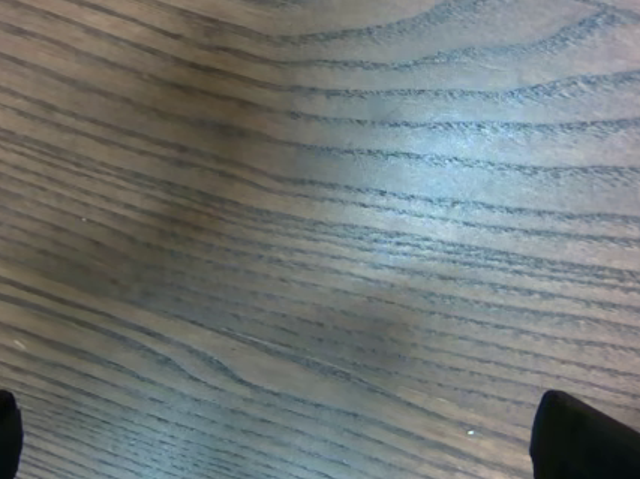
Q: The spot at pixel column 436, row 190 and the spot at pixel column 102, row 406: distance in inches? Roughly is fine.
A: About 5 inches.
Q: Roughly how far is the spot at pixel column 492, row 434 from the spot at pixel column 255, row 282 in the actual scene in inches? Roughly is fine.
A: 4 inches
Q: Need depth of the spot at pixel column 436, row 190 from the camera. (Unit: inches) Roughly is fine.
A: It's 6 inches away.
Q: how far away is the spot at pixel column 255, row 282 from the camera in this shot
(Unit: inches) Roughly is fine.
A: About 6 inches.
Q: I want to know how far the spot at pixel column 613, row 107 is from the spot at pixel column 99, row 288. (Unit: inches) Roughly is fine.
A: Around 6 inches.
